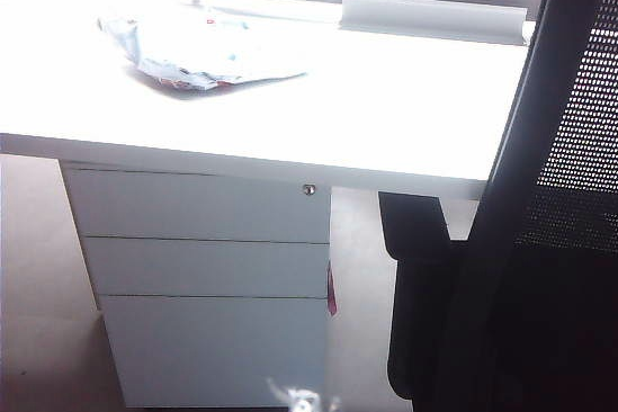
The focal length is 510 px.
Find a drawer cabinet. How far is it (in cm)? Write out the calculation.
Location: (202, 280)
Edge pixels: (93, 284), (326, 290)
Size in pixels = sqrt((326 - 93)^2 + (290 - 284)^2) = 233 px
Actual size ≈ 39.9 cm
Depth = focal length * actual size / size in pixels = 510 * 39.9 / 233 = 87.3 cm
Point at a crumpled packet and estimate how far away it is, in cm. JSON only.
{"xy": [197, 50], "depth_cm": 66.4}
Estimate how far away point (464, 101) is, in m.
0.70
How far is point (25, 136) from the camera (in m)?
0.51
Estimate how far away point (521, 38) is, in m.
1.02
